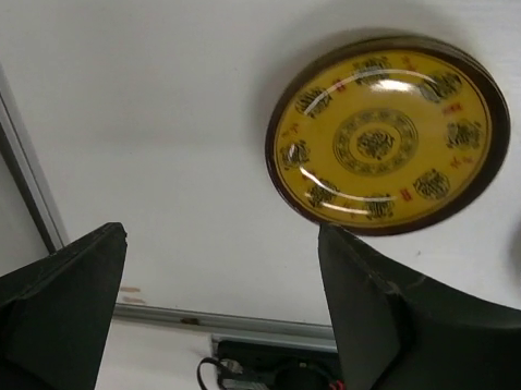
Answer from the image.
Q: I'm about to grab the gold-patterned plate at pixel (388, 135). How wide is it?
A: 14.7 centimeters
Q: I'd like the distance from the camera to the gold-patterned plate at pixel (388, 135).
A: 28.3 centimeters
